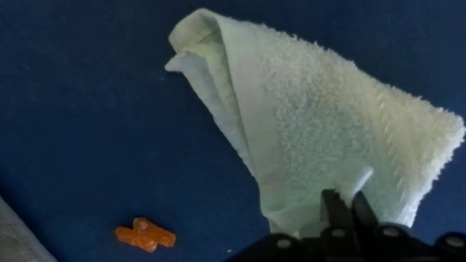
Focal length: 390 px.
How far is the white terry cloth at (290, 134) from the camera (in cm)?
19.7
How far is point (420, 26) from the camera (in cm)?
20.1
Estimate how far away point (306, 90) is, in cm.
18.5
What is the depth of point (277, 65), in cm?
18.6
